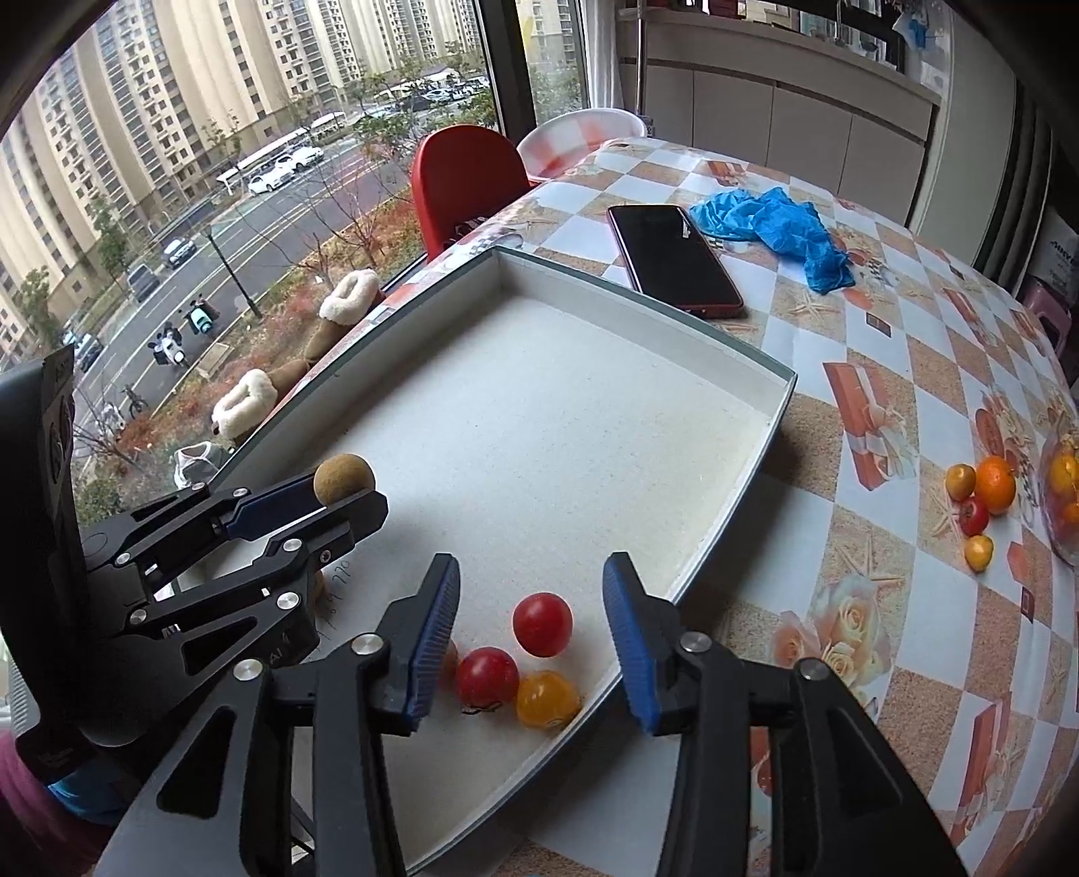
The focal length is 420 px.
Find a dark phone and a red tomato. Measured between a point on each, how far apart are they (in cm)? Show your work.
Dark phone: at (672, 263), depth ≈ 26.9 cm
Red tomato: at (541, 616), depth ≈ 13.8 cm
Offset across the image ≈ 22.5 cm
Depth offset = 26.9 - 13.8 = 13.1 cm
Straight-line distance = sqrt(offset across the image^2 + depth offset^2) = sqrt(22.5^2 + 13.1^2) = 26.0 cm
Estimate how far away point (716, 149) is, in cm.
109.1
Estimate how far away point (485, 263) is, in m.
0.259
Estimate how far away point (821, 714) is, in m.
0.051
